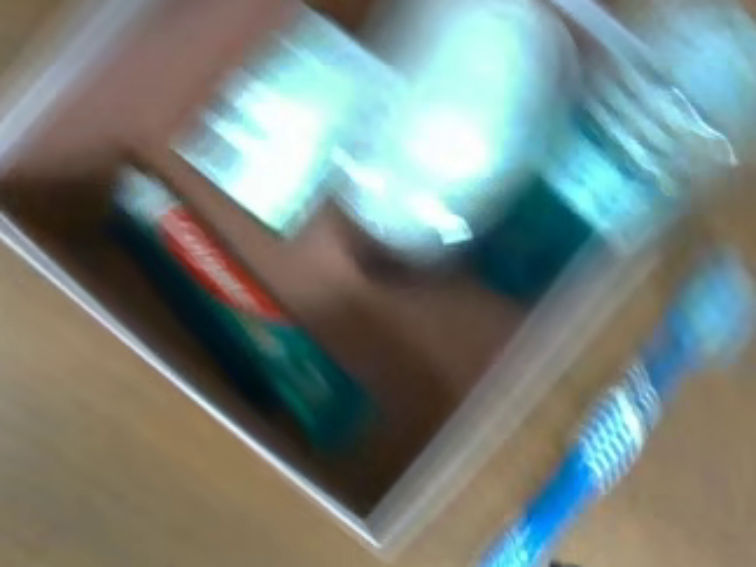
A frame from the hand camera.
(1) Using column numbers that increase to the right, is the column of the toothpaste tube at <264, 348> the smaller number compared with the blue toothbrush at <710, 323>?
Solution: yes
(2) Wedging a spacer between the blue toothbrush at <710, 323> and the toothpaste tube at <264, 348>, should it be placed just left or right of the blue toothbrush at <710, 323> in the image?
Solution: left
